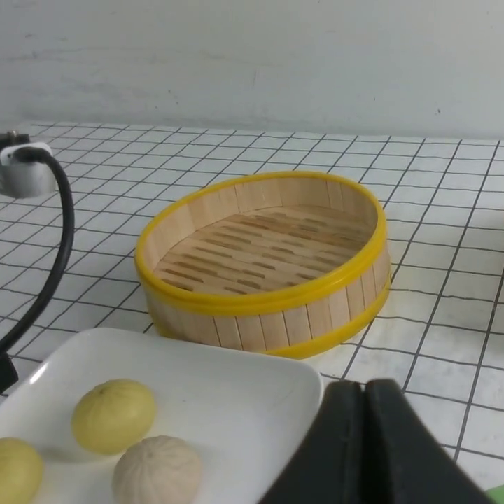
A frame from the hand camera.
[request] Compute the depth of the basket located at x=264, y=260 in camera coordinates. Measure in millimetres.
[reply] 570
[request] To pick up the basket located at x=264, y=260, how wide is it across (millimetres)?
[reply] 208
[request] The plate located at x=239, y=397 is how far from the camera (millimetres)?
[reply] 458
